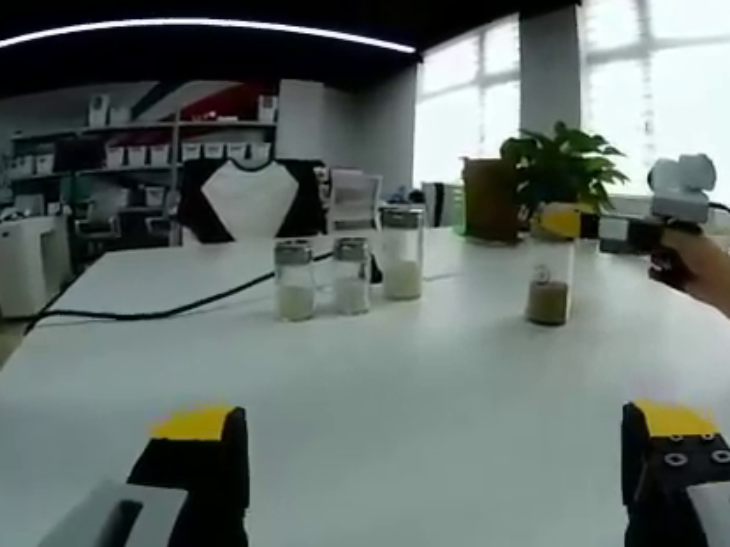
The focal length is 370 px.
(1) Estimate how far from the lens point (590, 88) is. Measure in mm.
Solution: 2187 millimeters
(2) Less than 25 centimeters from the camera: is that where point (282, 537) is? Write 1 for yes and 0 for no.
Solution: 1
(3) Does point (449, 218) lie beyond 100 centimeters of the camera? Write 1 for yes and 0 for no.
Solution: 1
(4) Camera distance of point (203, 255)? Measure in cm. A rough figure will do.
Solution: 85 centimeters
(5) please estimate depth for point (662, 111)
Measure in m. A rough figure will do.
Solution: 1.70 meters
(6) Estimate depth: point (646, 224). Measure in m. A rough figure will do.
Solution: 0.28 meters
